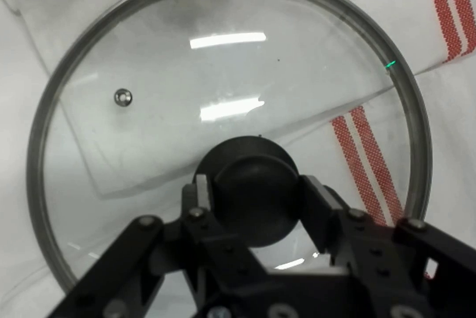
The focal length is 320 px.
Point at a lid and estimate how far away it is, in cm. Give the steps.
Location: (187, 74)
Edges: (28, 159), (414, 80)
Size in pixels = sqrt((414 - 28)^2 + (159 - 80)^2) = 394 px
True size ≈ 23.8 cm
Depth = focal length * true size / size in pixels = 320 * 23.8 / 394 = 19.3 cm
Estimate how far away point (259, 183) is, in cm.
15.3
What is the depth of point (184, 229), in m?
0.119
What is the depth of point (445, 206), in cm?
24.2
